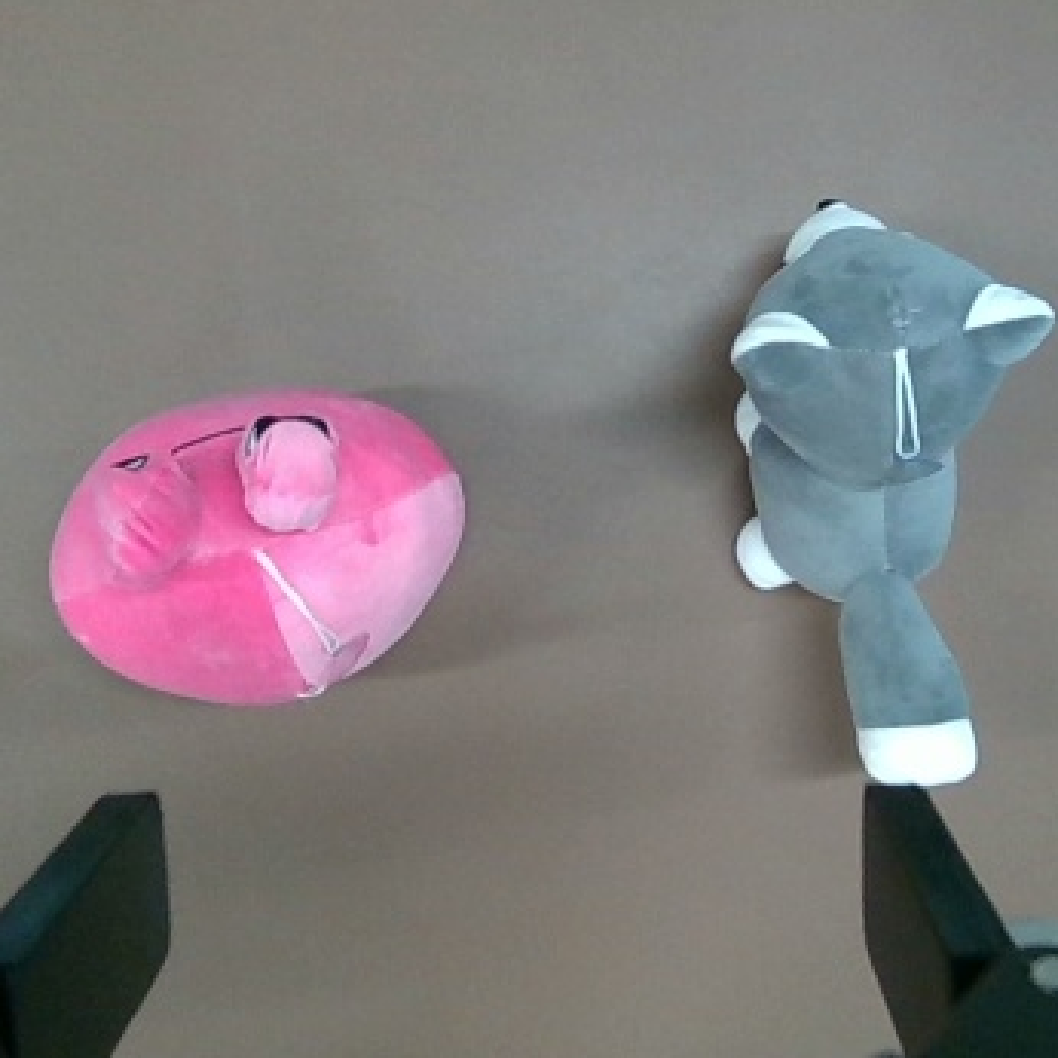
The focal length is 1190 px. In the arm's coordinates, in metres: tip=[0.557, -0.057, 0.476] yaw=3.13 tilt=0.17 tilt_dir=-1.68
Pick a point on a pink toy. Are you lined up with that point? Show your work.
Pink toy: at (252, 542)
Spot straight below the gripper: (554, 531)
Offset right in the picture ≈ -0.122 m
Offset up in the picture ≈ 0.010 m
Picture right, in the arm's axes = (cos(yaw), sin(yaw)) = (cos(3.13), sin(3.13)) = (-1.000, 0.012)
Picture up, in the arm's axes = (-sin(yaw), cos(yaw)) = (-0.012, -1.000)
Move = offset right * picture right + offset up * picture up = -0.122 * (-1.000, 0.012) + 0.010 * (-0.012, -1.000) = (0.122, -0.011) m
Goal = tip + move = (0.557, -0.057) + (0.122, -0.011) = (0.679, -0.068) m
Distance to move = sqrt(0.122^2 + (-0.011)^2) = 0.122 m
Lined up (within 0.02 m)? 0.122 >= 0.02, so no
